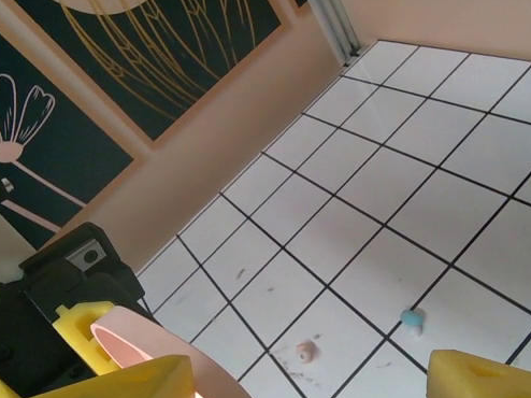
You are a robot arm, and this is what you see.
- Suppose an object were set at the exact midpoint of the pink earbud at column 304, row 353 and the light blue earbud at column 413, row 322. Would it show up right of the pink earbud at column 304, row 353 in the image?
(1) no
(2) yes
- (2)
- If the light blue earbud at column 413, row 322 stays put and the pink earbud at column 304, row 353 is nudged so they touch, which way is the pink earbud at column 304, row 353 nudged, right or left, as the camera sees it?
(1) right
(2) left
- (1)
